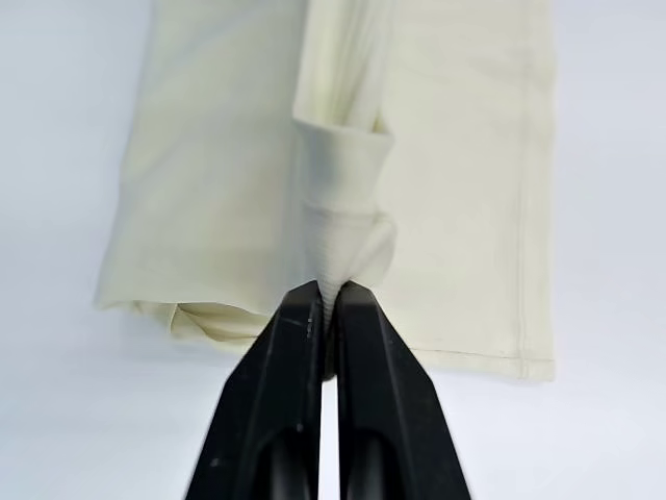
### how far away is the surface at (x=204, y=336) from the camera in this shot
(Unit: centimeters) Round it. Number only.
17

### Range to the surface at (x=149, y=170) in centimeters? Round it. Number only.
18

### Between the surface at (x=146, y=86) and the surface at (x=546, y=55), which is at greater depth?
surface at (x=546, y=55)

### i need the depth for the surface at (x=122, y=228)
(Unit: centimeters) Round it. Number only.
17

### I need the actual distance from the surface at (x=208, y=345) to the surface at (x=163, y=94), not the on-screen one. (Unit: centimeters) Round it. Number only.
15

